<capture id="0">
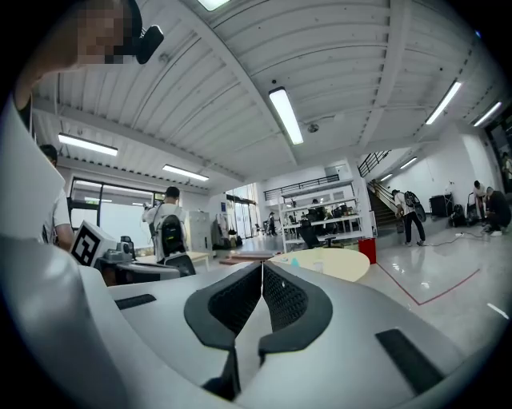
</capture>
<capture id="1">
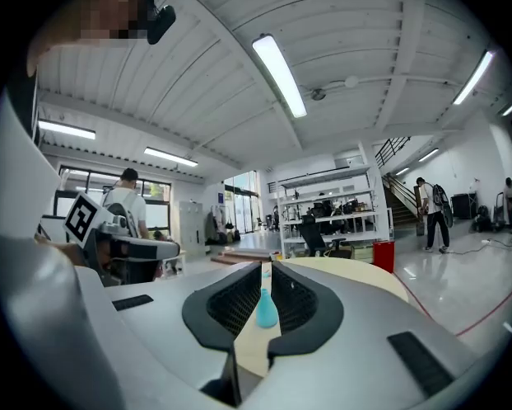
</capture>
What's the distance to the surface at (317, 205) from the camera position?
about 10ft
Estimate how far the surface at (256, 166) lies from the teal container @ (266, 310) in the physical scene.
about 11ft
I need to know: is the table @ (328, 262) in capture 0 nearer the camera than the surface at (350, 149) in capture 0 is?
yes
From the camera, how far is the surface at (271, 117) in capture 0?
about 5ft
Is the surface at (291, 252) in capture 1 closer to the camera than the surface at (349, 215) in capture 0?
yes
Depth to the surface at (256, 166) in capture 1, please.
about 11ft
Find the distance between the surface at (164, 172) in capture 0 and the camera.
about 10ft
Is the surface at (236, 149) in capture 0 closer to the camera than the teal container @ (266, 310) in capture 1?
no
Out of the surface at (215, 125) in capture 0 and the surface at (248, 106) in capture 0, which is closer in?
the surface at (248, 106) in capture 0
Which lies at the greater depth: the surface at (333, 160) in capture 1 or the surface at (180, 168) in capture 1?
the surface at (333, 160) in capture 1
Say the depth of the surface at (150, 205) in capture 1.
about 11ft
